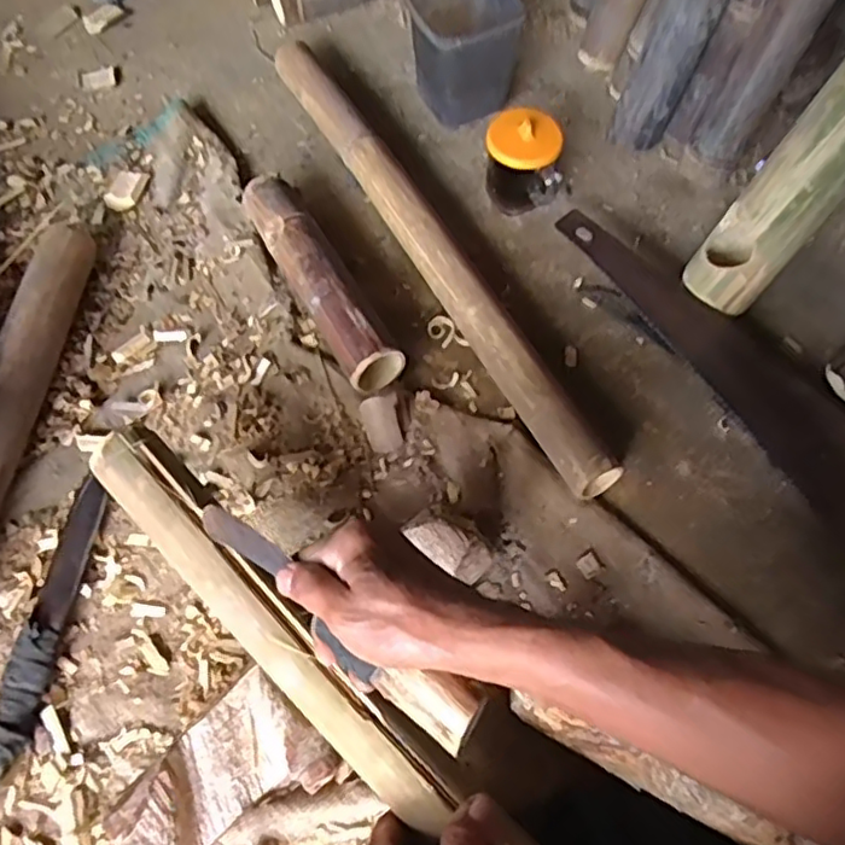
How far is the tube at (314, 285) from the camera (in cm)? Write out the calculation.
Opposite edges: (251, 179), (388, 386)
Real span ≈ 25.3 cm
Apparent span = √((388 - 251)² + (386 - 179)²) = 248 px
Focal length ≈ 710 px
Distance from the camera = focal length · real span / apparent span = 710 · 25.3 / 248 = 72.4 cm
